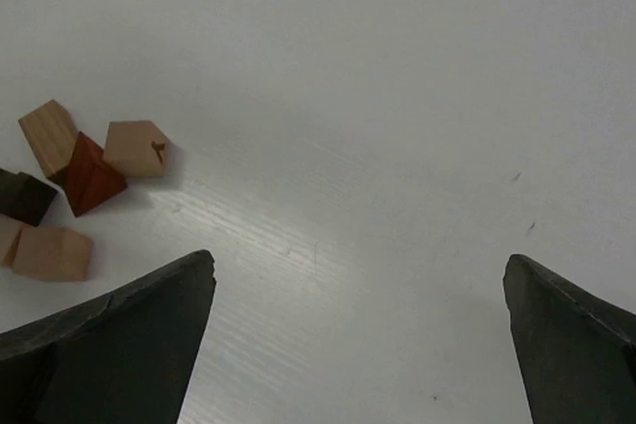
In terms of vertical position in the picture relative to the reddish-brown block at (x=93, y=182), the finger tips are further down.
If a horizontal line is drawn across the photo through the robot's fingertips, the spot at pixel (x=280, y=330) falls below it.
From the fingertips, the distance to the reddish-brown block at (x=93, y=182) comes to 0.264 m.
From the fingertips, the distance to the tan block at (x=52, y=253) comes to 0.259 m.
